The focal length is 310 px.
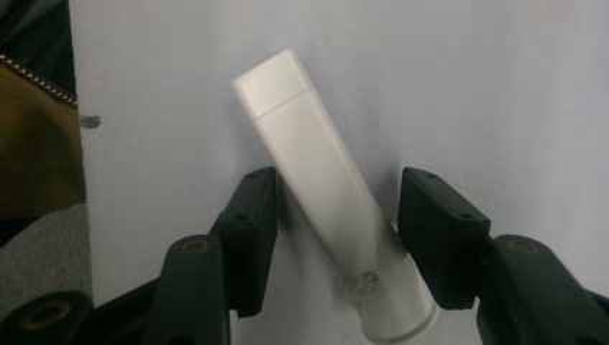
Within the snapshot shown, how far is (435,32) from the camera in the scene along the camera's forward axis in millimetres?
99

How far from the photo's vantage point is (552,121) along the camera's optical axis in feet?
0.351

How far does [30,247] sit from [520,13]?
1.143 m

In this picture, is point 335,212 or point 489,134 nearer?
point 335,212

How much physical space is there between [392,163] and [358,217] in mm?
29

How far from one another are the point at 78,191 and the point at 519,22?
29.3 centimetres

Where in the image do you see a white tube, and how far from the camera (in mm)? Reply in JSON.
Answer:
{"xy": [323, 201], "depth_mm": 86}

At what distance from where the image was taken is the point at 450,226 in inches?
2.51

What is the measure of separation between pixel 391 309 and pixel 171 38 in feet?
0.340

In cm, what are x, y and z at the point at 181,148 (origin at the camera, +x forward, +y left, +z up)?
(10.2, 4.0, 0.8)

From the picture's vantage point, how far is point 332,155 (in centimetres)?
8.5

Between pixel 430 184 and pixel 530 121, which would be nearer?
pixel 430 184

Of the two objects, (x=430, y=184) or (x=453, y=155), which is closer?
(x=430, y=184)

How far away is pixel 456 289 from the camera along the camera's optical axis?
6.5 cm

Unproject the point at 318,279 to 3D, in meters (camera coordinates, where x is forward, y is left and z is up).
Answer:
(0.114, -0.005, -0.039)

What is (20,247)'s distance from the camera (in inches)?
33.37

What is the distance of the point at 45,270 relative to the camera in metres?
0.870

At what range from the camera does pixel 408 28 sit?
0.321 feet
